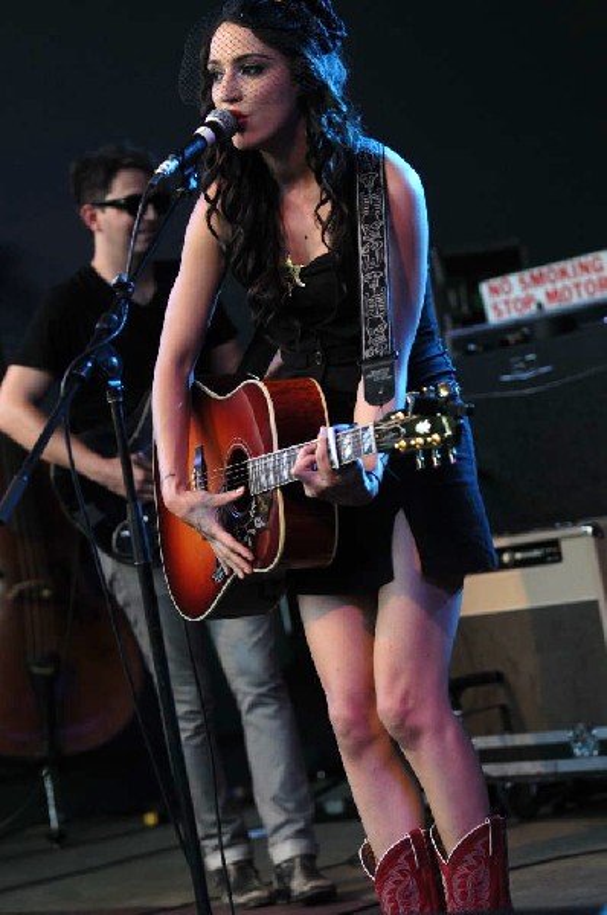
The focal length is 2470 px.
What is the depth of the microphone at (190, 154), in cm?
438.1
